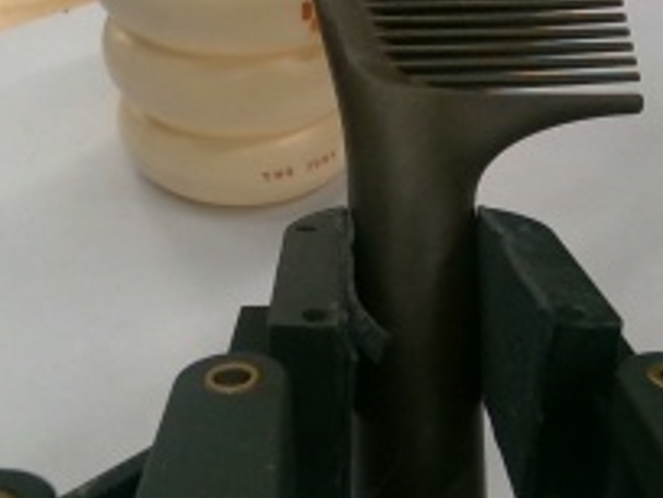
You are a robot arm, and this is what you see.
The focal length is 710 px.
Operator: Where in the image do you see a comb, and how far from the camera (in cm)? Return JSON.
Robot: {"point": [417, 245], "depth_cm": 9.2}
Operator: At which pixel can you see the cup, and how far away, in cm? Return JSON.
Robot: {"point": [212, 30], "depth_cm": 22.4}
